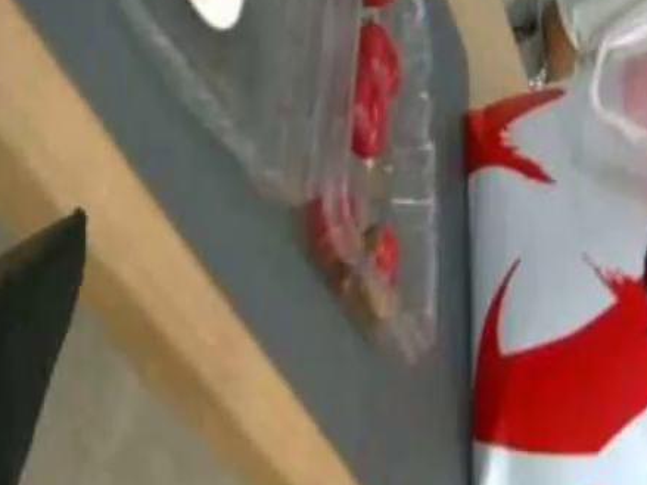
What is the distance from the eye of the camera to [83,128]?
0.681ft

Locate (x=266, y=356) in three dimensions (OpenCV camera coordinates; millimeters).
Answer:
(-22, 32, 269)

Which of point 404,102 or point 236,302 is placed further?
point 404,102

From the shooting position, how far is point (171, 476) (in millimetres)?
1128

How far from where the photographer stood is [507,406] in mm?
446

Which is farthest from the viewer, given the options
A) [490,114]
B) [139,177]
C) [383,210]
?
[490,114]

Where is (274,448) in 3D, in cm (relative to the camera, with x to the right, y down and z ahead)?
(-1.8, 5.7, 26.4)

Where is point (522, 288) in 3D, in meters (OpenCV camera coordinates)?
(0.130, 0.023, 0.473)

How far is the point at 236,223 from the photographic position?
0.882 ft

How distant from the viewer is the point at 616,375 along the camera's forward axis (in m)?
0.408

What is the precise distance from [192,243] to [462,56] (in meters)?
0.454

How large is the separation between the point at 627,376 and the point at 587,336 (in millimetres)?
30

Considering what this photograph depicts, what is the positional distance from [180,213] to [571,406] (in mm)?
276

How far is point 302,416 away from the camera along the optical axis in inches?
11.22

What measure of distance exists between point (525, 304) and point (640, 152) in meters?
0.101

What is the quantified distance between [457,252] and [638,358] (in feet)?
0.470

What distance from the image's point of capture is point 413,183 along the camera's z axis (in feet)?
1.279

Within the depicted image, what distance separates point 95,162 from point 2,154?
1.14 inches

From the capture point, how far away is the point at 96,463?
0.992 meters

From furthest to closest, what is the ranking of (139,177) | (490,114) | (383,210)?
1. (490,114)
2. (383,210)
3. (139,177)

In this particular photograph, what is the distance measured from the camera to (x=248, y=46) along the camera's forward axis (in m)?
0.297

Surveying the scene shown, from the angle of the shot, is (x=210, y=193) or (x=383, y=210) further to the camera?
(x=383, y=210)

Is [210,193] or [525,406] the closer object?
[210,193]
